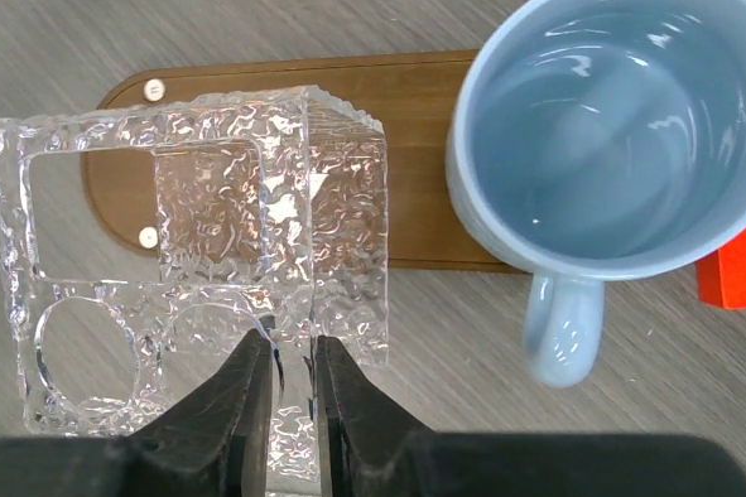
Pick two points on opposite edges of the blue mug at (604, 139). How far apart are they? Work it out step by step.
True size ≈ 8.8 cm
Opposite edges: (500, 27), (711, 253)
Size in the image = √((711 - 500)² + (253 - 27)²) = 309 px
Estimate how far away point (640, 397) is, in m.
0.262
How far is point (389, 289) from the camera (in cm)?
29.0
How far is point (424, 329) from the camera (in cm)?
28.8
